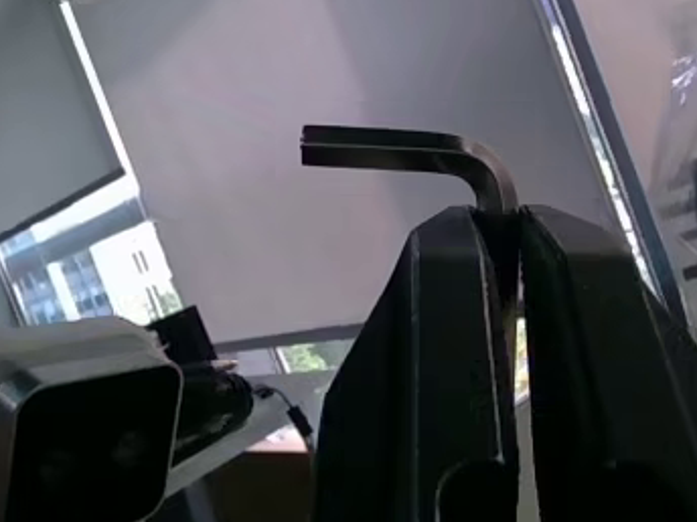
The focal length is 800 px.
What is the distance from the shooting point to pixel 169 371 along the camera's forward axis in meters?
0.19

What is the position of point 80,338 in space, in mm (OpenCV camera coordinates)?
(-61, 18, 190)

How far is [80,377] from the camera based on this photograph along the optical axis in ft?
0.58

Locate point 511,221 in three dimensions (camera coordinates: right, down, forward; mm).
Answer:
(20, -5, 96)

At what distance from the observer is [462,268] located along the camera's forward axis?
0.255 feet

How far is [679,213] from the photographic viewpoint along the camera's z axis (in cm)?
50.2

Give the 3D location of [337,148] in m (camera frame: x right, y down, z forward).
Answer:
(-0.001, -0.015, 0.109)

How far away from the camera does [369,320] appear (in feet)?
0.25

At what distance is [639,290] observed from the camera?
73mm

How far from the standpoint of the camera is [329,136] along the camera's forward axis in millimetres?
111

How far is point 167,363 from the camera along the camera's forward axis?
0.622 ft

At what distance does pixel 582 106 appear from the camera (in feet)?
3.50
